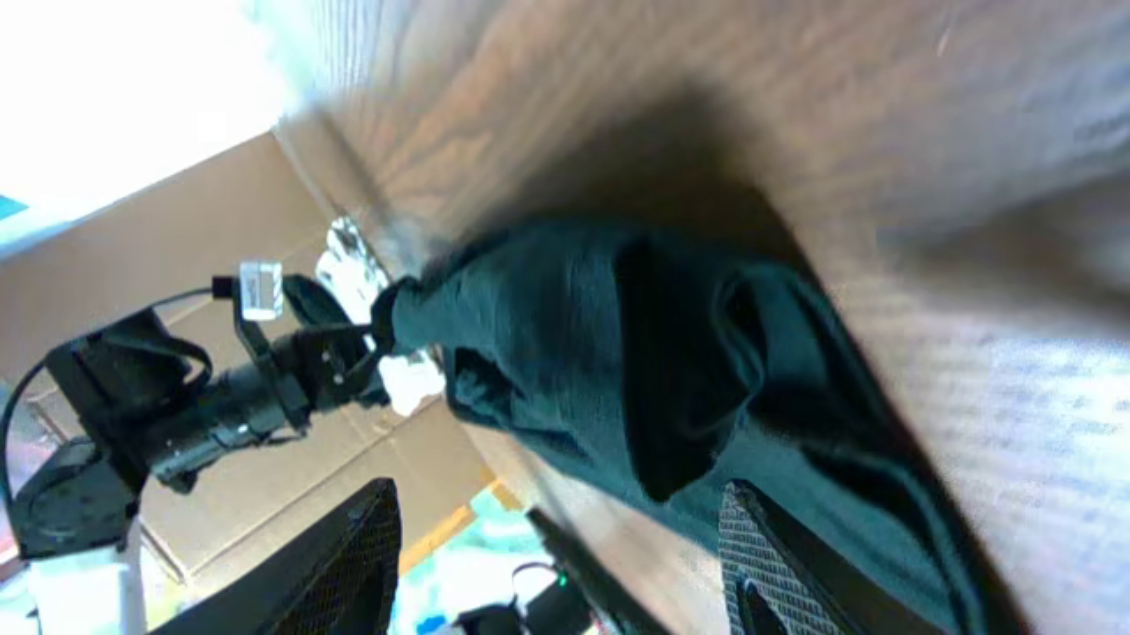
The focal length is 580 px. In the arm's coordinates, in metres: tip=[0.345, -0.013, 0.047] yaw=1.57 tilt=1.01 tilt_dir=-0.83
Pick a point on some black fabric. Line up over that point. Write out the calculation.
Black fabric: at (645, 350)
Where the gripper would land: (785, 325)
Offset right in the image ≈ -0.013 m
Offset up in the image ≈ 0.004 m
Image right, in the arm's axes = (cos(yaw), sin(yaw)) = (cos(1.57), sin(1.57)) = (0.001, 1.000)
Image up, in the arm's axes = (-sin(yaw), cos(yaw)) = (-1.000, 0.001)
Move = offset right × image right + offset up × image up = -0.013 × (0.001, 1.000) + 0.004 × (-1.000, 0.001) = (-0.004, -0.013) m
Goal = tip + move = (0.345, -0.013) + (-0.004, -0.013) = (0.341, -0.026) m
Length of the move = √((-0.004)² + (-0.013)²) = 0.014 m
Lined up before moving (within 0.02 m)? 0.014 < 0.02, so yes
